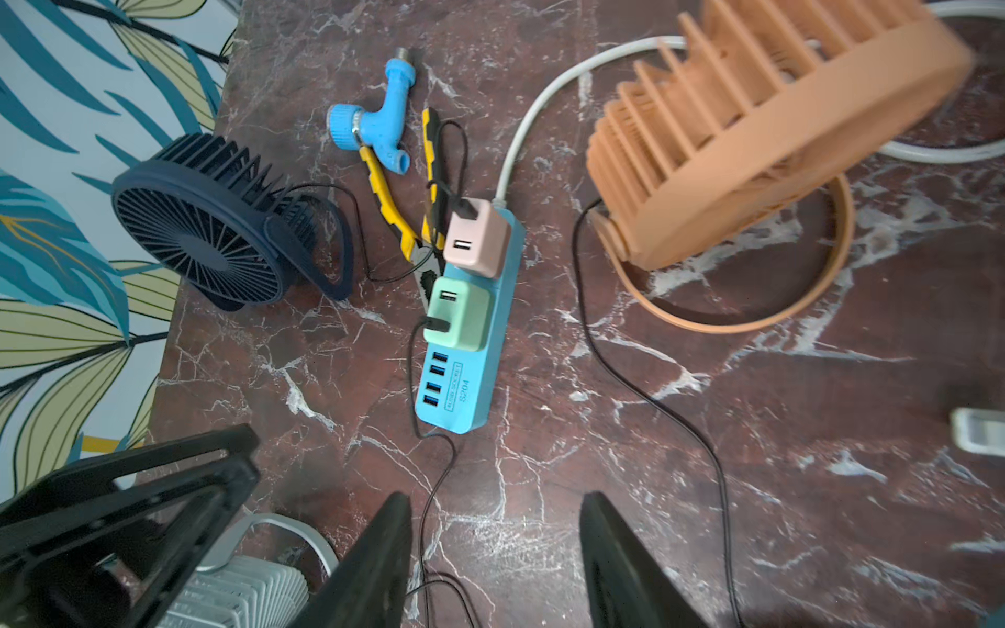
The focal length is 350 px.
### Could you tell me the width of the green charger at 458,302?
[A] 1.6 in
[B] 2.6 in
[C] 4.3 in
A

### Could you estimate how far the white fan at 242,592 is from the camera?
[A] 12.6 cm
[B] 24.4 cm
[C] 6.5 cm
B

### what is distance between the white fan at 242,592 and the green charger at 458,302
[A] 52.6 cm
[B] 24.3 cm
B

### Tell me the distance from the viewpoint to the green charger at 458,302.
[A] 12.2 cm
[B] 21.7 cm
B

